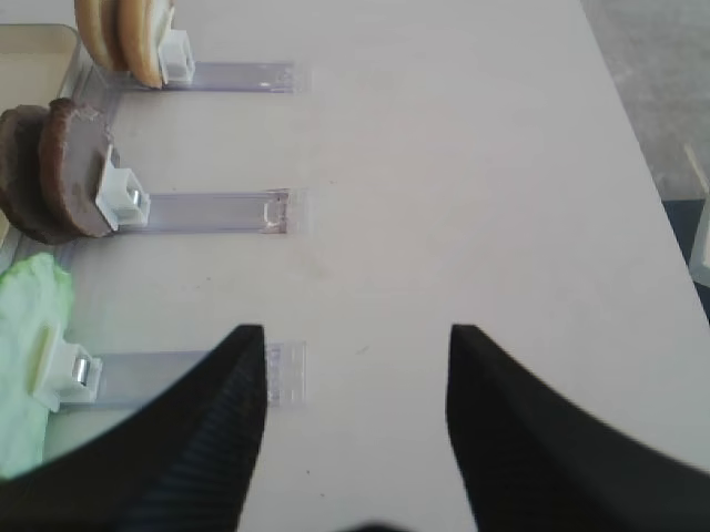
<question>What's the distance to the spot at pixel (675, 353) from the camera position, in centimeters? No need to be exact. Reply in plain English.</question>
<answer>Measured from the camera, the spot at pixel (675, 353) is 36 cm away.</answer>
<question>How far away does the spot at pixel (650, 441) sit from the point where this was shot, in centimeters? No need to be exact. Reply in plain English.</question>
<answer>From the viewpoint of this photo, the spot at pixel (650, 441) is 33 cm away.</answer>
<question>Please give distance of the spot at pixel (675, 353) from the spot at pixel (295, 294). (in centimeters) No need to be exact. Reply in plain English.</question>
<answer>As the crow flies, the spot at pixel (675, 353) to the spot at pixel (295, 294) is 25 cm.</answer>
<question>which one is more distant the spot at pixel (164, 48) or the spot at pixel (652, 110)
Reply in plain English.</question>
<answer>Of the two, the spot at pixel (164, 48) and the spot at pixel (652, 110), the farther is the spot at pixel (652, 110).</answer>
